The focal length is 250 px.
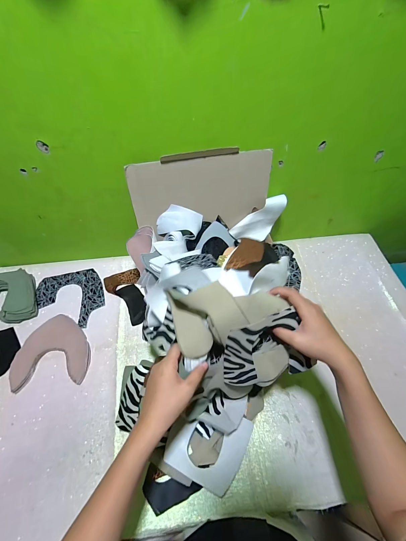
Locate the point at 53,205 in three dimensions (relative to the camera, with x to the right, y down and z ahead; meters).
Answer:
(-0.343, -0.150, 0.563)

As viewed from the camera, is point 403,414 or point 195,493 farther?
point 403,414

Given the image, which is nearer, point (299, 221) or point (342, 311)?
point (342, 311)

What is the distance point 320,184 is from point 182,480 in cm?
71.5

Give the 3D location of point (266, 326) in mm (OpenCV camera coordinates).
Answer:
(91, 81, 352)

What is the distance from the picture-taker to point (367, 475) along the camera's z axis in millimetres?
306

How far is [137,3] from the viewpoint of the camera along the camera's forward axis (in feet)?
1.058

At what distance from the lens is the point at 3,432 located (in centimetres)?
48.7

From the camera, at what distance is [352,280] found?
67.8 cm

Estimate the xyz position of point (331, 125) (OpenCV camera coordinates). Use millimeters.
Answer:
(263, -296, 500)

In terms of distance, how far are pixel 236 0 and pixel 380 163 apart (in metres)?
0.464

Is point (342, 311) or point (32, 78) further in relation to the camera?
point (342, 311)

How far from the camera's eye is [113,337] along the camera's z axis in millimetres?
597

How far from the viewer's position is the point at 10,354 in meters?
0.568

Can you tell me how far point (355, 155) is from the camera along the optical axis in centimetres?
57.6

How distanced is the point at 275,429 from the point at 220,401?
12.2cm

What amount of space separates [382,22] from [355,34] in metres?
0.036

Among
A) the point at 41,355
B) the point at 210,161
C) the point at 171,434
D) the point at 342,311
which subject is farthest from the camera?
the point at 342,311

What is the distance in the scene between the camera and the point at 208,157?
50.7cm

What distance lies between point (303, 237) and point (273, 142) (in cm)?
32.7

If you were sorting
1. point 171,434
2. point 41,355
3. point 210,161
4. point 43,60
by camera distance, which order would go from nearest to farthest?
point 43,60 → point 171,434 → point 210,161 → point 41,355

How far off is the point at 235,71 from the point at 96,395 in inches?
26.29

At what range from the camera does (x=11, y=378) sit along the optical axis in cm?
53.7
